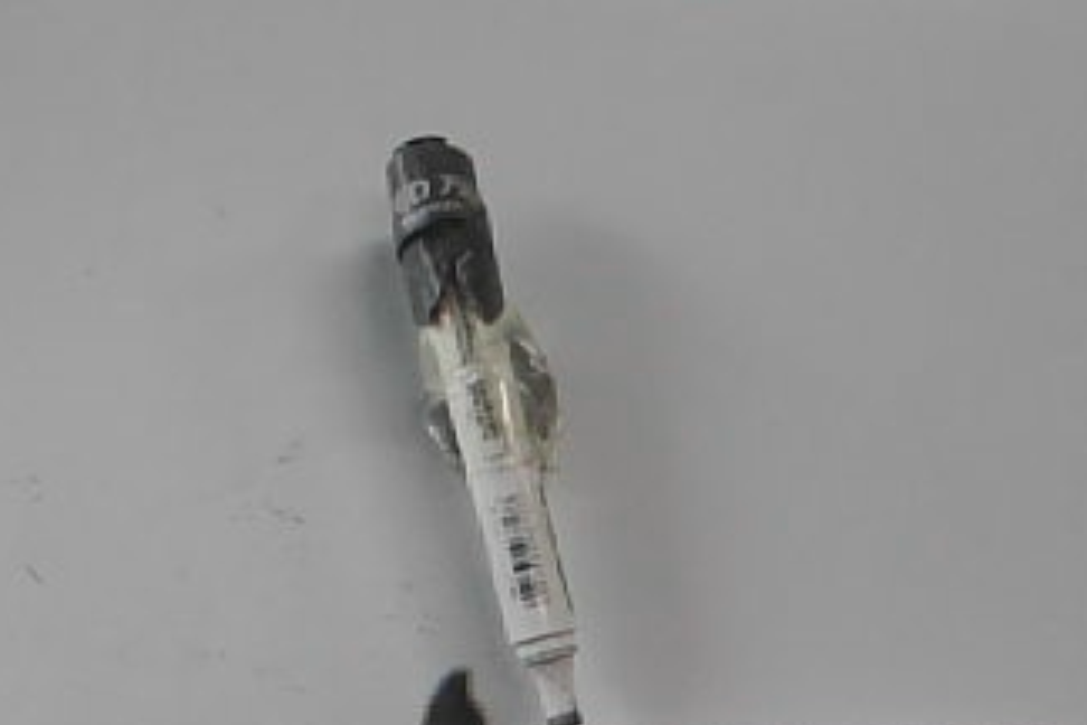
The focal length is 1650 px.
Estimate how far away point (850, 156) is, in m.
0.38
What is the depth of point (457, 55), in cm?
38.8
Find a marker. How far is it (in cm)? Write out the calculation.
Location: (488, 438)
Opposite edges: (398, 146), (576, 635)
Span in the image = sqrt((576 - 398)^2 + (635 - 146)^2) = 520 px
True span: about 11.1 cm
Distance from the camera = focal length * true span / span in the image = 1650 * 11.1 / 520 = 35.2 cm
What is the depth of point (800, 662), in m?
0.36
